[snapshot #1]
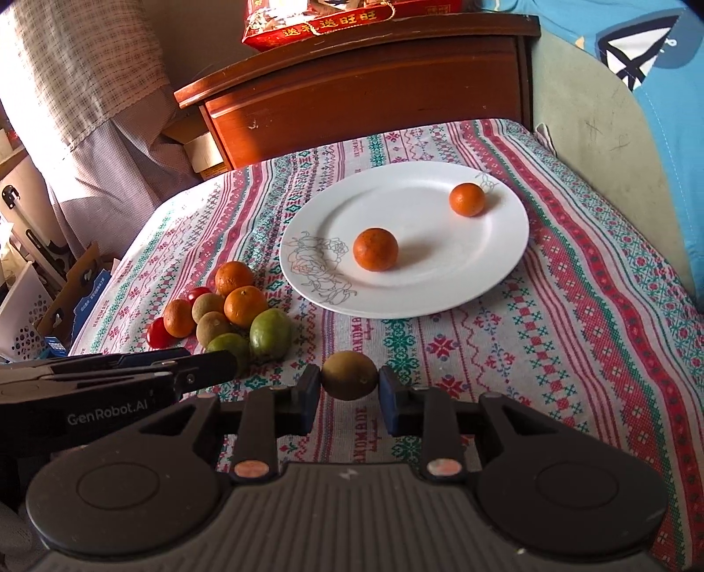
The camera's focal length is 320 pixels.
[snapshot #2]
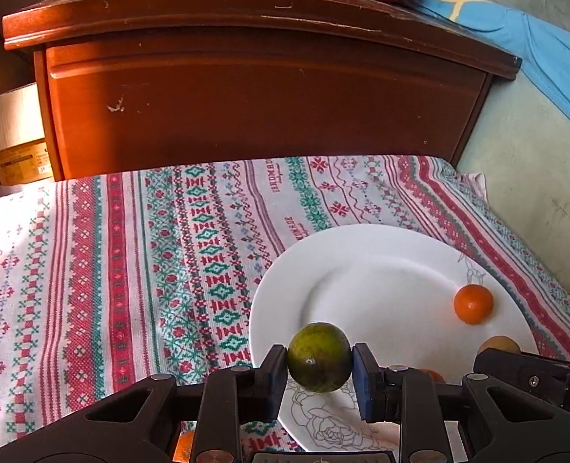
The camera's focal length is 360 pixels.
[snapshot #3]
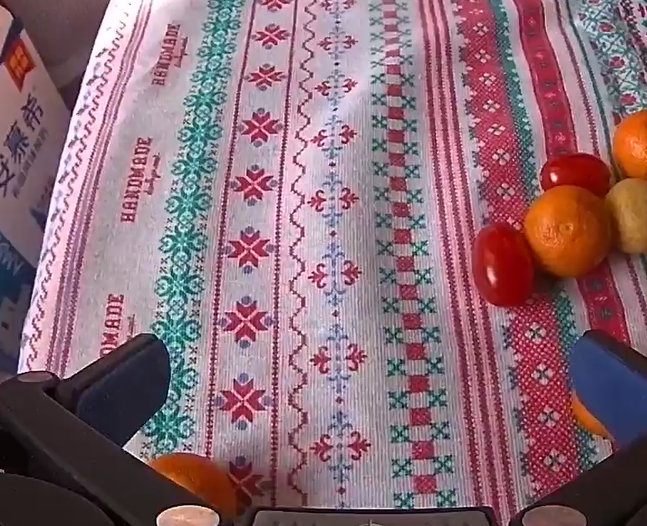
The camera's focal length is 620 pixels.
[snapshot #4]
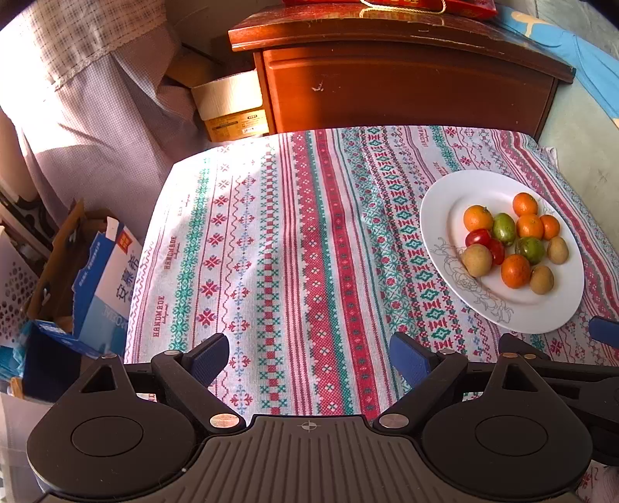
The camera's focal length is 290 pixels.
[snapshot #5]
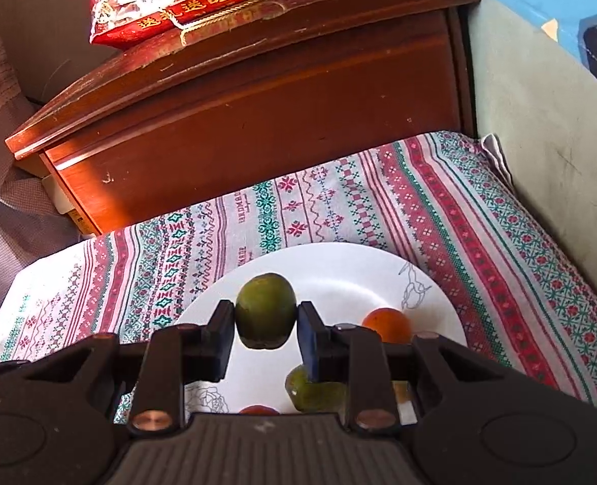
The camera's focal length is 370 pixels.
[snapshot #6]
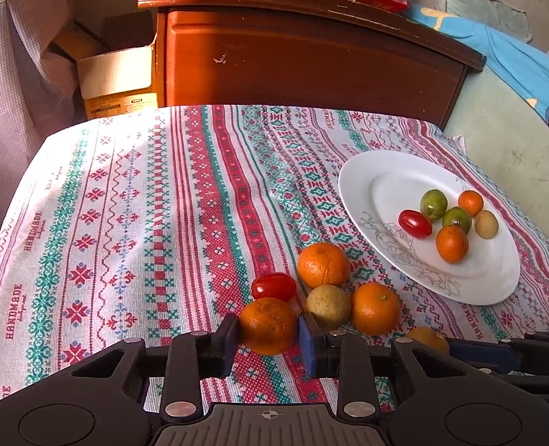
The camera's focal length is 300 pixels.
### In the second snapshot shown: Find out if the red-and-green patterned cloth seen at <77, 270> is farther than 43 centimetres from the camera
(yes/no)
no

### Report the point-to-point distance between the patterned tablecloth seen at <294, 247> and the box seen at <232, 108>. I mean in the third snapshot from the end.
The direct distance between the patterned tablecloth seen at <294, 247> and the box seen at <232, 108> works out to 33.4 centimetres.

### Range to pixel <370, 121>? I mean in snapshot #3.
The distance from the camera to pixel <370, 121> is 24.1 centimetres.

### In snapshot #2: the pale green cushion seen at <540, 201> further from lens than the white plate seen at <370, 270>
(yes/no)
yes

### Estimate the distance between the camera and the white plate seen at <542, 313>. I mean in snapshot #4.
Along the camera's viewing axis, the white plate seen at <542, 313> is 19.4 centimetres out.

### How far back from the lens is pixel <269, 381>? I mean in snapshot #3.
Measured from the camera, pixel <269, 381> is 20.1 centimetres away.

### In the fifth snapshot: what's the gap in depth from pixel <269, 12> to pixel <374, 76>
The extra depth of pixel <374, 76> over pixel <269, 12> is 4.0 centimetres.

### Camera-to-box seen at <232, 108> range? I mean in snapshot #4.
The distance between the lens and the box seen at <232, 108> is 43.5 centimetres.

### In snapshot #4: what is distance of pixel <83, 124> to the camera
The camera is separated from pixel <83, 124> by 31.5 centimetres.

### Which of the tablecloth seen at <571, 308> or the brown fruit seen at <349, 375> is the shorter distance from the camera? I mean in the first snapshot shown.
For the tablecloth seen at <571, 308> versus the brown fruit seen at <349, 375>, closer to the camera is the brown fruit.

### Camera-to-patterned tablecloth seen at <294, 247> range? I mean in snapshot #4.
The z-distance from the camera to the patterned tablecloth seen at <294, 247> is 26.2 centimetres.

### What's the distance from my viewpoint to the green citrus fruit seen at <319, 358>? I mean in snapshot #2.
The green citrus fruit seen at <319, 358> has a depth from the camera of 13.2 centimetres.

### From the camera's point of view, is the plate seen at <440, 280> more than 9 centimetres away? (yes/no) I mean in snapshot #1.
yes

